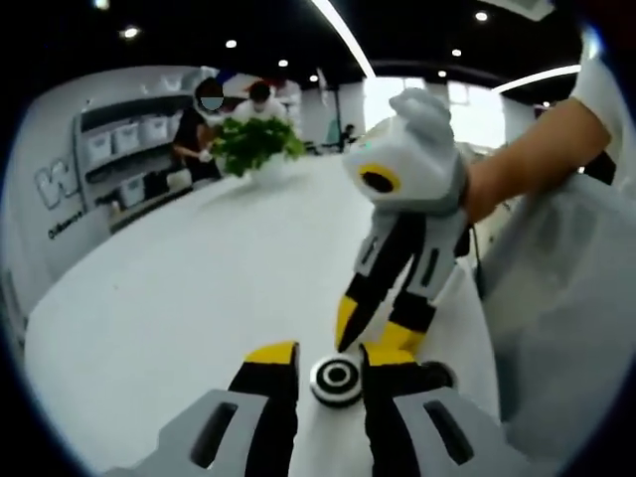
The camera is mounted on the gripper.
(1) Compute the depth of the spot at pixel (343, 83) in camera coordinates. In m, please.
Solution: Approx. 4.196 meters
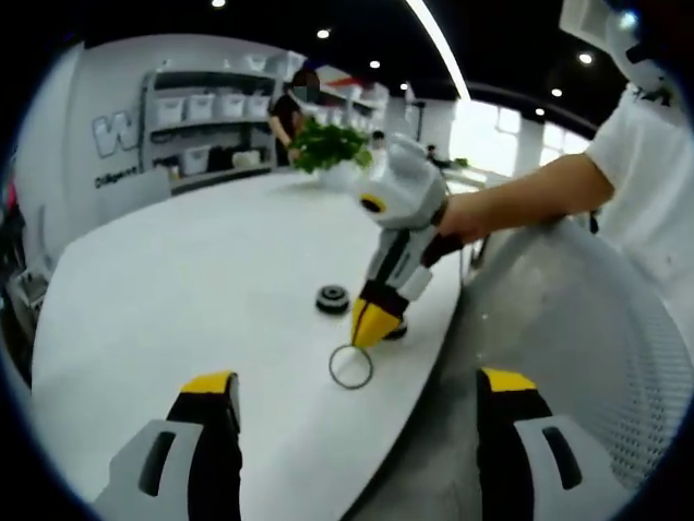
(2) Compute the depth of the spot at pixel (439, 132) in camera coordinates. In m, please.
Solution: Approx. 4.409 meters
